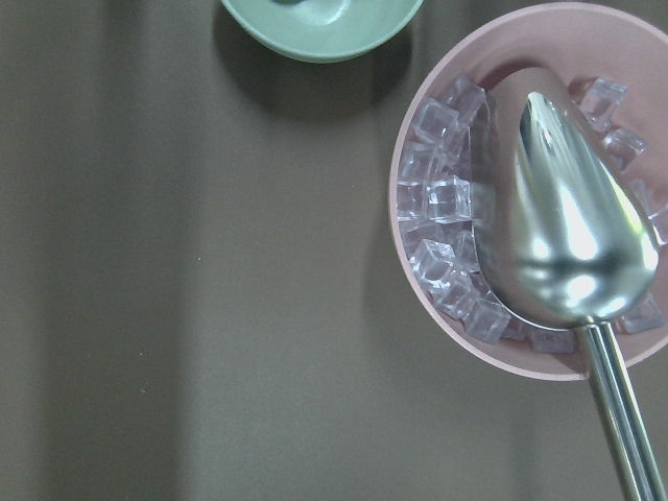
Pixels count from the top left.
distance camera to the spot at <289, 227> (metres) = 0.333
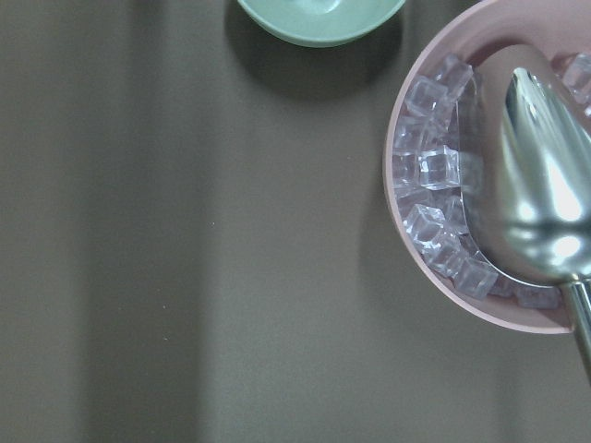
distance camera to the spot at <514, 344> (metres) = 0.343
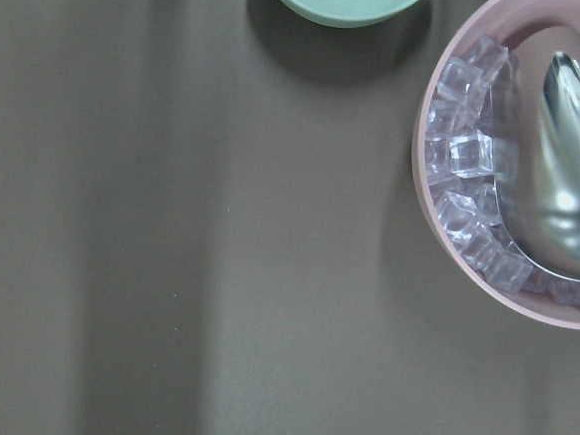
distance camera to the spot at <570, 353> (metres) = 0.350
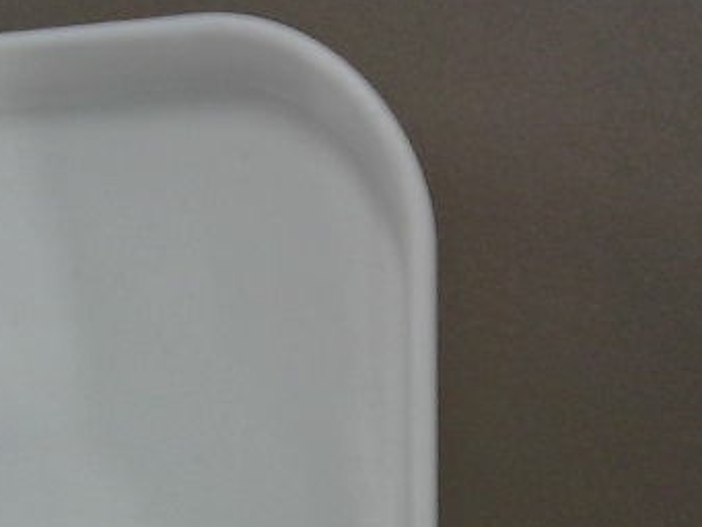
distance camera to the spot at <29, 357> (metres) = 0.180
